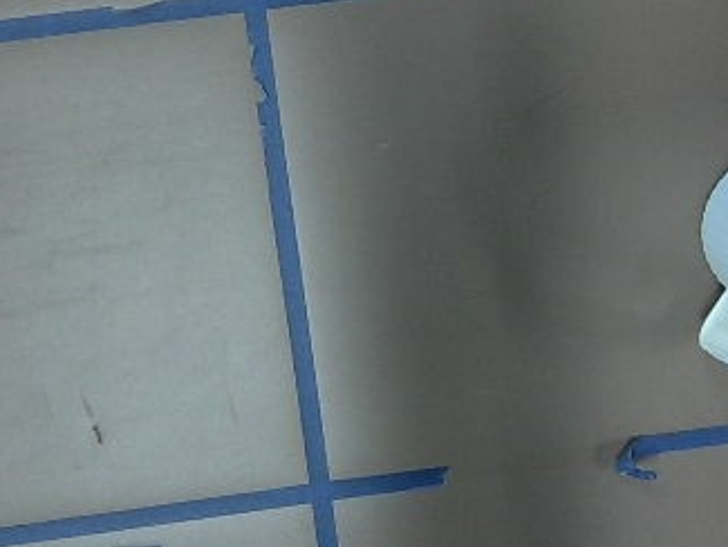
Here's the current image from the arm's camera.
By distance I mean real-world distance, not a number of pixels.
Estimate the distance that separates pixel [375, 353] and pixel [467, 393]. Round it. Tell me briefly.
About 5 cm.

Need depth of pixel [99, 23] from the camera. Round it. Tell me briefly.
The depth is 47 cm.

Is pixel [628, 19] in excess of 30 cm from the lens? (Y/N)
Y

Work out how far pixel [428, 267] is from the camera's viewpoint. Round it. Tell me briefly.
Approximately 50 cm.

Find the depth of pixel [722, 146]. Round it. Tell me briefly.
Maybe 49 cm.

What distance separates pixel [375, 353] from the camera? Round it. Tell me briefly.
Roughly 50 cm from the viewpoint.

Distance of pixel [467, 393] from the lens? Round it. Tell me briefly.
Approximately 51 cm.

